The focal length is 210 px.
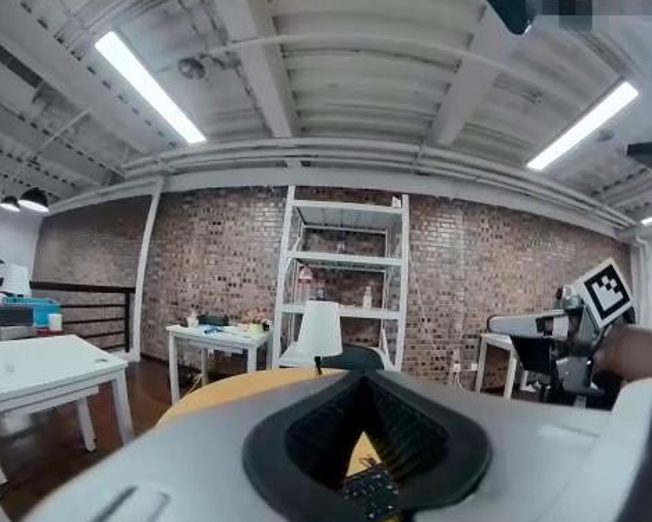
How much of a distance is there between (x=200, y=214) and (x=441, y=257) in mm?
2998

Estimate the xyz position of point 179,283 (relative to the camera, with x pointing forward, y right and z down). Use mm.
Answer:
(2347, -1847, 272)

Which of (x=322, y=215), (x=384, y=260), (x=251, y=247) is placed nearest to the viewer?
(x=384, y=260)

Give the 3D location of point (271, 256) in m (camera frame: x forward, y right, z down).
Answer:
(2.326, -0.617, -0.057)

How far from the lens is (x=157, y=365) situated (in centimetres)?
212.7

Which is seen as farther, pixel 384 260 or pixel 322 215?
pixel 322 215

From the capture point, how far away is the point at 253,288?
7.488 ft

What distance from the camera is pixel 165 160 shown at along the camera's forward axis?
2219 mm

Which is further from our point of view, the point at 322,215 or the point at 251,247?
the point at 251,247

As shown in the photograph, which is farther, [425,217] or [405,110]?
[425,217]

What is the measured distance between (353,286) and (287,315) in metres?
0.773

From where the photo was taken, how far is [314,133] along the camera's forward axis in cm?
230.6

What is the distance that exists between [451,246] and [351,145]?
156.7 cm

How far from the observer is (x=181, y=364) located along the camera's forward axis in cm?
216.5

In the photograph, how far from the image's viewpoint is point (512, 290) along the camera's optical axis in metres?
2.040

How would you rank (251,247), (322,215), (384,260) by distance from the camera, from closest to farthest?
(384,260) < (322,215) < (251,247)

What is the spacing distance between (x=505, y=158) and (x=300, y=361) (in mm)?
3350

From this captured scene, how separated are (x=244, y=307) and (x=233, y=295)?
19.8 cm

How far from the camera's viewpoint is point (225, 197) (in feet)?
8.143

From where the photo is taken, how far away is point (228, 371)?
7.012 feet

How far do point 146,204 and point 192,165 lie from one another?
0.988 meters

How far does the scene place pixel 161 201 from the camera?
8.378 ft

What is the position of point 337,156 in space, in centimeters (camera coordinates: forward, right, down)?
(212.3, 11.9, -112.8)
